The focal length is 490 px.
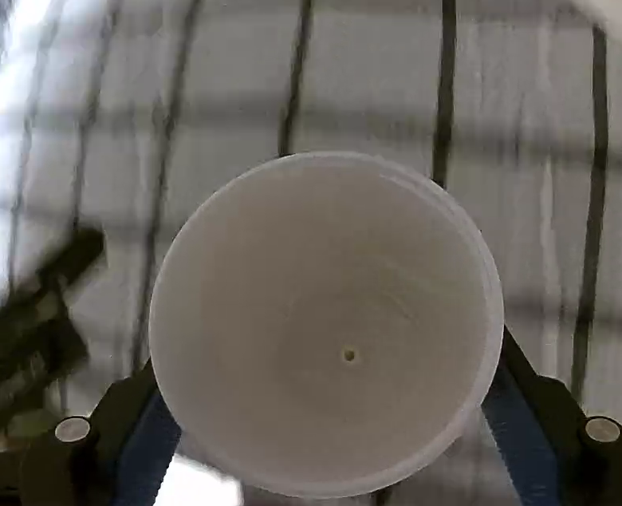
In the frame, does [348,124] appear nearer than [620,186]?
No

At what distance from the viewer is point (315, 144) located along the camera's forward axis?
185 millimetres

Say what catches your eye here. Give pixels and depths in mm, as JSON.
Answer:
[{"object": "white plastic cup", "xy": [328, 334], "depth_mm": 98}, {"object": "checked tablecloth", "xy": [607, 151], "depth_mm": 142}]

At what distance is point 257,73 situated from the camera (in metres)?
0.20

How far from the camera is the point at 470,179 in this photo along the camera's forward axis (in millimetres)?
161

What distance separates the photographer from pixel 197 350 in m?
0.10

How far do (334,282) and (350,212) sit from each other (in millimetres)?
15

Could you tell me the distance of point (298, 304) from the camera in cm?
9.9

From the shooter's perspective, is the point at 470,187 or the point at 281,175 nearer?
the point at 281,175

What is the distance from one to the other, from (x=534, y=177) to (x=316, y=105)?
0.09 meters

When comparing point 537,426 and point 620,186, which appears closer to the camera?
point 537,426

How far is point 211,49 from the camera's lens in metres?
0.20

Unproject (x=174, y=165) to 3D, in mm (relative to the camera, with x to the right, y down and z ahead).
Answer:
(-61, -38, 212)

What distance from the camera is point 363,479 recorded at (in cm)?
8.1

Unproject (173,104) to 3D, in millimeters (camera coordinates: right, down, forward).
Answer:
(-64, -67, 213)

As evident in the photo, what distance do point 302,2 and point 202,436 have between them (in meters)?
0.17

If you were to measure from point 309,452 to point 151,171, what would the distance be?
16.7 centimetres

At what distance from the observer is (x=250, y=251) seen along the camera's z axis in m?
0.10
